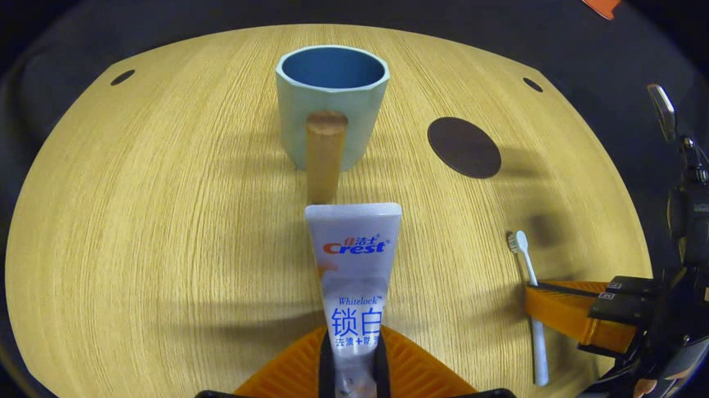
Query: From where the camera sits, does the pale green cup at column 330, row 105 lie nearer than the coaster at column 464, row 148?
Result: Yes.
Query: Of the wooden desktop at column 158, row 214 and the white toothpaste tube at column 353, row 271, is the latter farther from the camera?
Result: No.
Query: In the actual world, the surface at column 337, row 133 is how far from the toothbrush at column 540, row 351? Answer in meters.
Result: 0.258 m.
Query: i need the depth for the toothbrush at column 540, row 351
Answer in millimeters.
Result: 150 mm.
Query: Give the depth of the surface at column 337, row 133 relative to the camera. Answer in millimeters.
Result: 125 mm.
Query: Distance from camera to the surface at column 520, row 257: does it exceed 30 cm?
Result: No.
